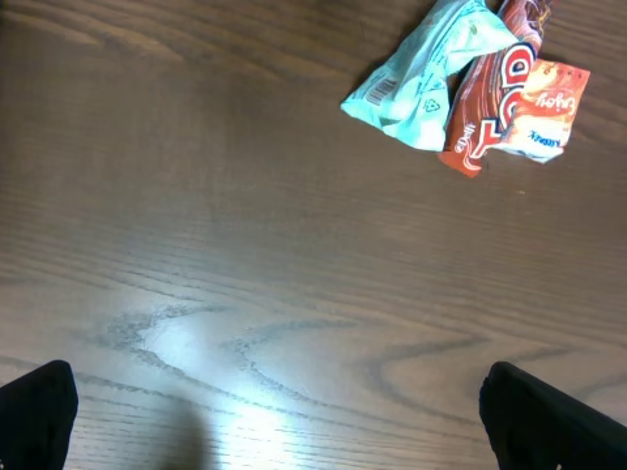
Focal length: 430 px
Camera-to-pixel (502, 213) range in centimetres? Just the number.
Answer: 37.3
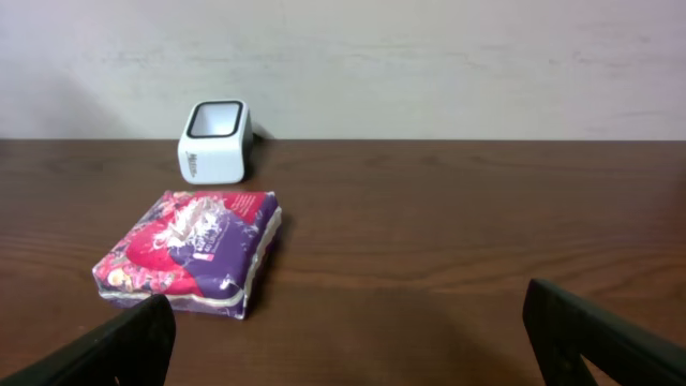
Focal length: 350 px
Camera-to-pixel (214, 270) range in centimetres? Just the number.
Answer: 27.0
